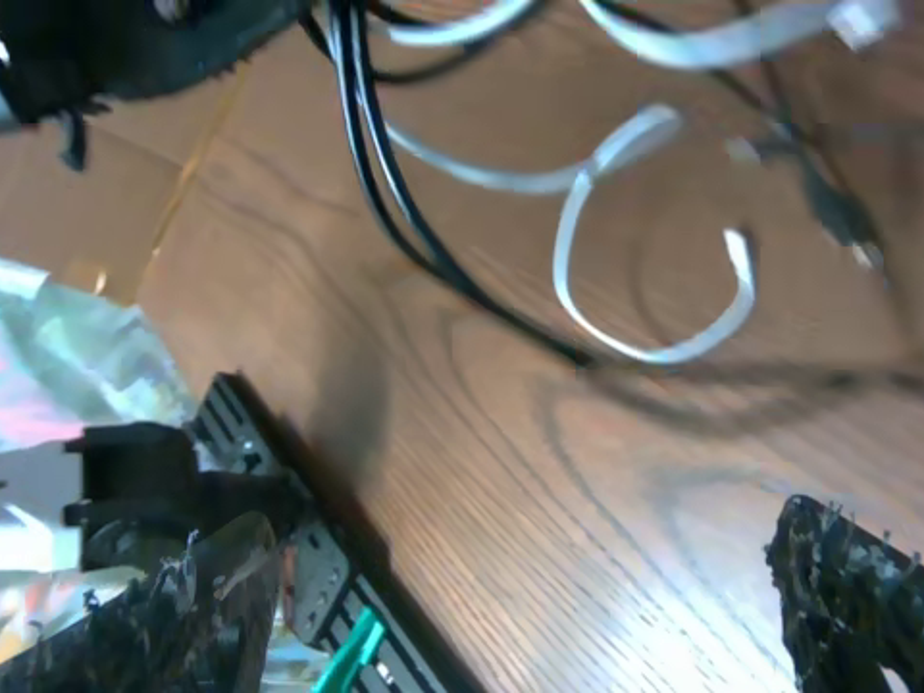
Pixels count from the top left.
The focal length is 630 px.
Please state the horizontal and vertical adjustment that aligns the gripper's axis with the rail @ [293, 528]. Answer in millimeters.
Left 160 millimeters; down 243 millimeters.
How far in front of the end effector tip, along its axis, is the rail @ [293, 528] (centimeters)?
28.8 centimeters.
